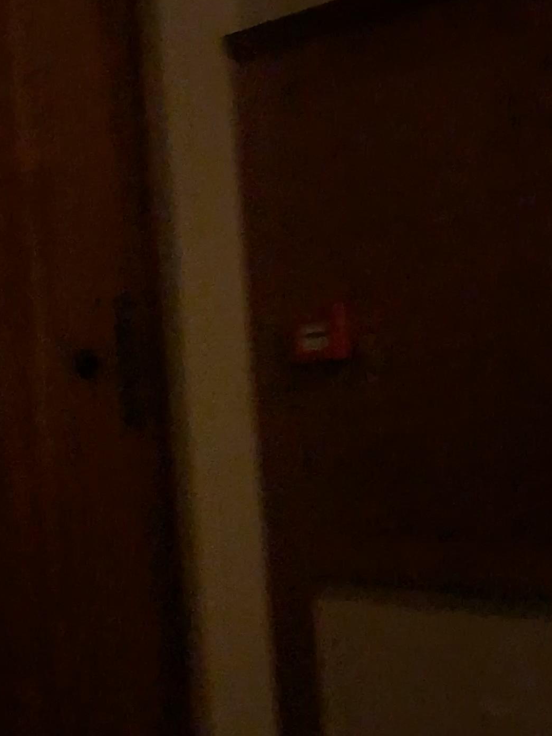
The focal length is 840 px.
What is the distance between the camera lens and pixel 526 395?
5.99ft

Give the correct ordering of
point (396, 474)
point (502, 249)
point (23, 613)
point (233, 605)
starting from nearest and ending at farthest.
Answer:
point (23, 613) < point (502, 249) < point (396, 474) < point (233, 605)

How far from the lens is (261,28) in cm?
213

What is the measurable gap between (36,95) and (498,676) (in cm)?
162

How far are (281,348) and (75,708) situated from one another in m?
0.95

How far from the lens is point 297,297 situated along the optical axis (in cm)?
209

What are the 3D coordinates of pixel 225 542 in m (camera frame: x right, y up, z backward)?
(-0.13, -0.44, -2.13)

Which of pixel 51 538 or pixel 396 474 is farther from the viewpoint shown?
pixel 396 474

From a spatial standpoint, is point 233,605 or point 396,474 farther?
point 233,605

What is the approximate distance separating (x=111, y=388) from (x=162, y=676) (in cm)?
70

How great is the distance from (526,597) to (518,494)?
0.23m

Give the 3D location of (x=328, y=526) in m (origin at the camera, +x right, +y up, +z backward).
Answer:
(0.13, -0.39, -2.07)

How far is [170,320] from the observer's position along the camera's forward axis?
1976 mm

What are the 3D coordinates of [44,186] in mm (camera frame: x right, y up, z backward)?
(-481, 376, -1738)

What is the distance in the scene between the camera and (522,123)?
71.3 inches

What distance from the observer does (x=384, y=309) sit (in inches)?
77.9

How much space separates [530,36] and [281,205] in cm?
67

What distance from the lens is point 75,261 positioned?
5.96 ft

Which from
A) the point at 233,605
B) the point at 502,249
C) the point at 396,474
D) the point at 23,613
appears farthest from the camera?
the point at 233,605

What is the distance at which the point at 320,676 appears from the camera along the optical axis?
212cm

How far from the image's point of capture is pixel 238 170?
85.1 inches

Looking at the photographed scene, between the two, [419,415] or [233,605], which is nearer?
[419,415]

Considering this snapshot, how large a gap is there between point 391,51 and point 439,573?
1.20 metres
